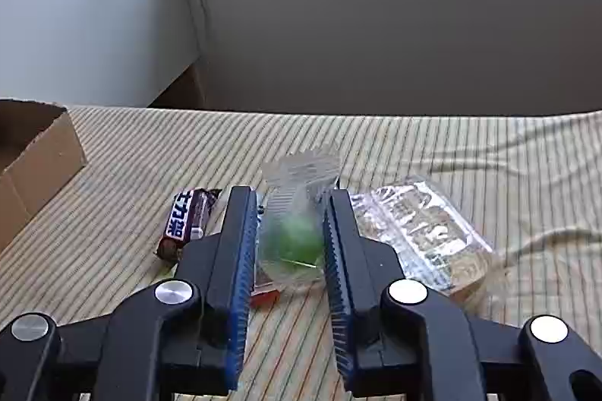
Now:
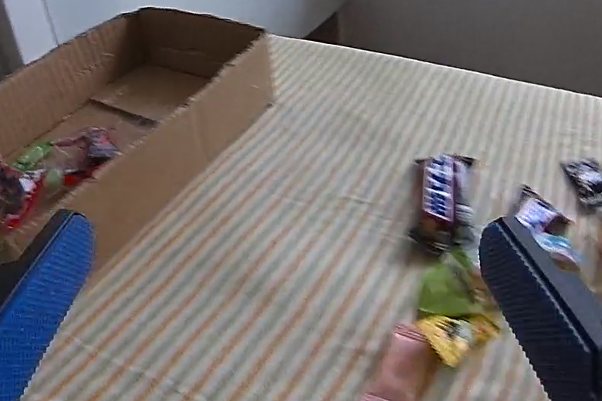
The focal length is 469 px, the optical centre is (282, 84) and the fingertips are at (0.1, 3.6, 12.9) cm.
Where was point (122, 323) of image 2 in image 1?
out of view
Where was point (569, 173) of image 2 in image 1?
[312, 191]
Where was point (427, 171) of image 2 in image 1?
[175, 204]
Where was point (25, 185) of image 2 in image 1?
out of view
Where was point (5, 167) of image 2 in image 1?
out of view
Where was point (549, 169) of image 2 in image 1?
[294, 189]
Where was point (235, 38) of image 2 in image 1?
[48, 117]
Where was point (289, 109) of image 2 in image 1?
[96, 167]
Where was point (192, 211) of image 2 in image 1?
[19, 251]
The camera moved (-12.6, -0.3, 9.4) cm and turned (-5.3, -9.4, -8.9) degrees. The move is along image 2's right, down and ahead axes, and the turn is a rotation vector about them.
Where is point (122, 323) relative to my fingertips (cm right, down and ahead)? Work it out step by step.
In image 1: out of view, so can't triangulate
Depth by eye ≈ 21.5 cm
Right of the camera ≈ -8.5 cm
Down from the camera ≈ 12.7 cm
Offset = (right, down, depth) - fingertips = (-8.5, 12.7, 21.5) - (0.1, 3.6, 12.9) = (-8.6, 9.1, 8.6) cm
Between the fingers? no
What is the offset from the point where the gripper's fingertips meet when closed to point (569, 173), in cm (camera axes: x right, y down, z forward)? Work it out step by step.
In image 1: (312, 191)
Lens distortion: too large to triangulate
Depth by eye ≈ 27.8 cm
Right of the camera ≈ 20.0 cm
Down from the camera ≈ 6.2 cm
Offset = (right, down, depth) - fingertips = (20.0, 6.2, 27.8) - (0.1, 3.6, 12.9) = (19.9, 2.6, 14.9) cm
Between the fingers? no
